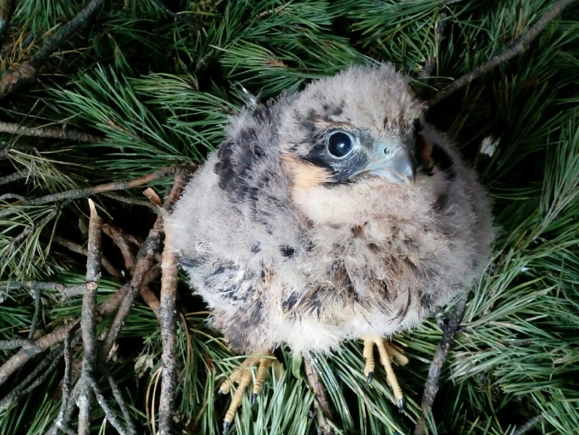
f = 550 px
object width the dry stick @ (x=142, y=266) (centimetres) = 0.6
